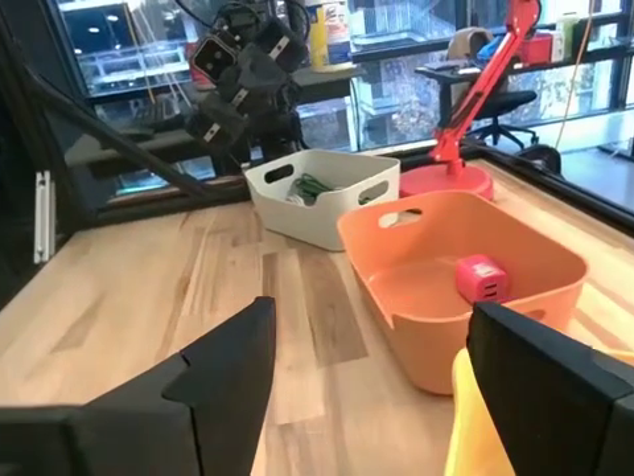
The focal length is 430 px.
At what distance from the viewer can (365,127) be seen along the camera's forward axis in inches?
140.22

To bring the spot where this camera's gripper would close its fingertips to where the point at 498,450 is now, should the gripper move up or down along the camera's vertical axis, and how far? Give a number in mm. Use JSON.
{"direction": "down", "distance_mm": 107}

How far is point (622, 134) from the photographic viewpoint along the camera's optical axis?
135.09 inches

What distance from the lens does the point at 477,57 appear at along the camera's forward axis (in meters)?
3.041

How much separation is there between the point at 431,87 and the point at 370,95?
508 mm

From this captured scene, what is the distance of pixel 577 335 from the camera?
33.6 centimetres

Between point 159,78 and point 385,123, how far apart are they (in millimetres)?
1798

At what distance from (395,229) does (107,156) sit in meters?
0.780

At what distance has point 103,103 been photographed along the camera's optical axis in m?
3.310

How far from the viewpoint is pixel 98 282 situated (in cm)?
56.0

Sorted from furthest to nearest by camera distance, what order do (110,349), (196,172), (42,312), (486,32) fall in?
(486,32) > (196,172) > (42,312) > (110,349)

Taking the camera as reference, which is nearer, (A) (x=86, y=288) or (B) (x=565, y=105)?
(A) (x=86, y=288)

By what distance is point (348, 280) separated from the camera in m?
0.469

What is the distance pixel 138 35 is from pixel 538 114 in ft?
10.771

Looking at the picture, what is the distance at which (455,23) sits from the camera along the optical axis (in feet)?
11.046

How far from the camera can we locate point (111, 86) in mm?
3287

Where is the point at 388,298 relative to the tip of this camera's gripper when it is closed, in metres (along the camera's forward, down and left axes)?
(0.314, 0.041, -0.056)

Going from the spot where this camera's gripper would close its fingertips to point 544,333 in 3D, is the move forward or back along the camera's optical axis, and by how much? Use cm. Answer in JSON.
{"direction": "back", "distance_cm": 2.9}

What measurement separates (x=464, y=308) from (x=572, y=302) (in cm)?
11.7

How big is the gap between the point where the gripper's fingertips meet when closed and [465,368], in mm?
145

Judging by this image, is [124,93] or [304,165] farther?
[124,93]

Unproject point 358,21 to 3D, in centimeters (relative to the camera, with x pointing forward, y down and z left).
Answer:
(333.4, -168.7, -32.9)

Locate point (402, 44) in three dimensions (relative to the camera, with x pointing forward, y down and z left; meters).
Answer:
(3.385, -1.542, -0.683)

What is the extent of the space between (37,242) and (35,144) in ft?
0.504

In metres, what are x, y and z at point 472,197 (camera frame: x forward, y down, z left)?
(0.426, -0.041, -0.157)

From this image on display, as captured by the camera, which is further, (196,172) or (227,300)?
(196,172)

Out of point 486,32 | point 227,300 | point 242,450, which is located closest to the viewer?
point 242,450
